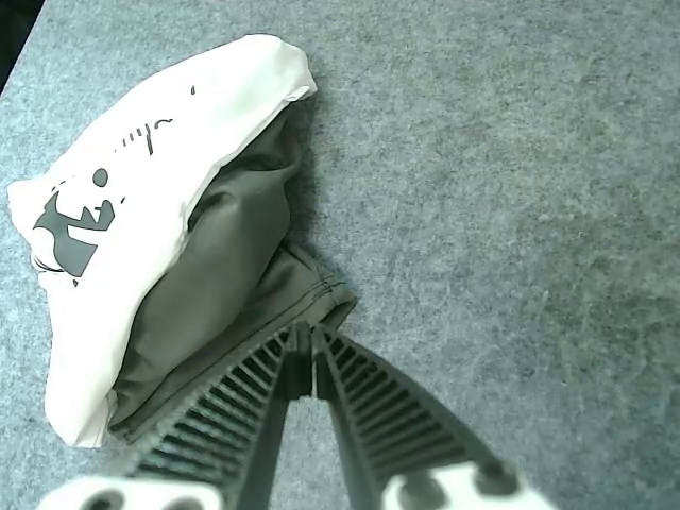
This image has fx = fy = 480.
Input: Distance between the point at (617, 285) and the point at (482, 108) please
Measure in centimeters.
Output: 12.8cm.
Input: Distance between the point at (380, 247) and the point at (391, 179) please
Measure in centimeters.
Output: 4.4cm.
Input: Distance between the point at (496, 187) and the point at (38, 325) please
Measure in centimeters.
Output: 31.3cm.
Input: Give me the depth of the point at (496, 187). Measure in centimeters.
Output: 28.5cm.
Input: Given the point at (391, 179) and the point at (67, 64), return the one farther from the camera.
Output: The point at (67, 64).
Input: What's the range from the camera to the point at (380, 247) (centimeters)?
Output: 29.0cm.
